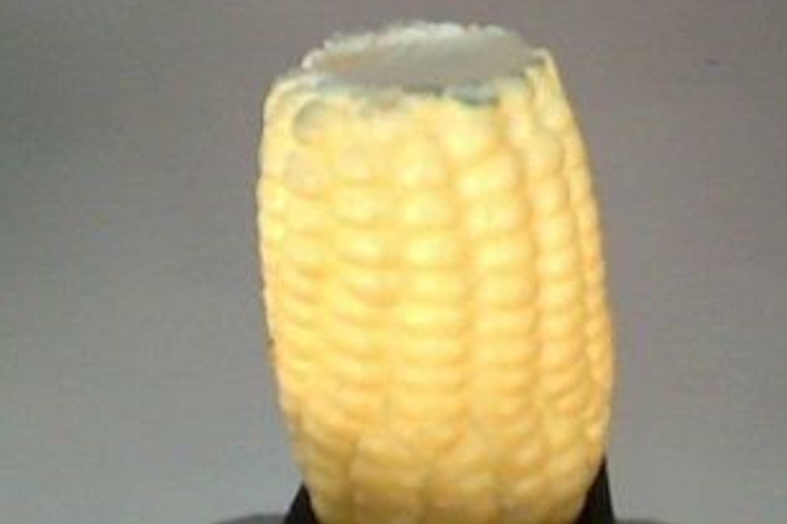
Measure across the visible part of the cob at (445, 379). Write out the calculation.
Real size ≈ 3.9 cm
Edges: (281, 398), (611, 360)
Size in the image = √((611 − 281)² + (398 − 360)²) = 332 px
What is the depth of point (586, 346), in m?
0.116
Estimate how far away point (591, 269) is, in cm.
11.5
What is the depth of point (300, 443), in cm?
11.7
